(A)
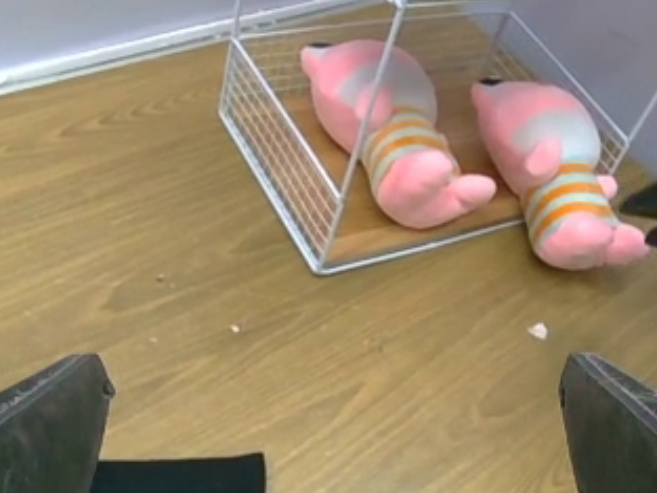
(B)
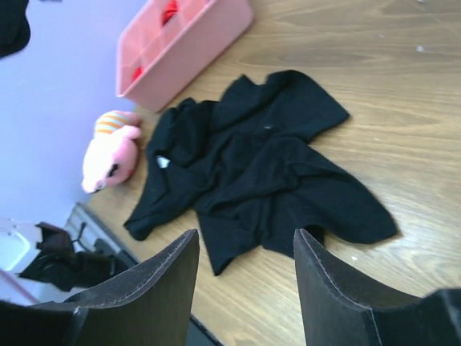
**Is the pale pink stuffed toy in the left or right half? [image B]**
left

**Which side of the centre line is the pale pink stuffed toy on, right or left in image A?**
right

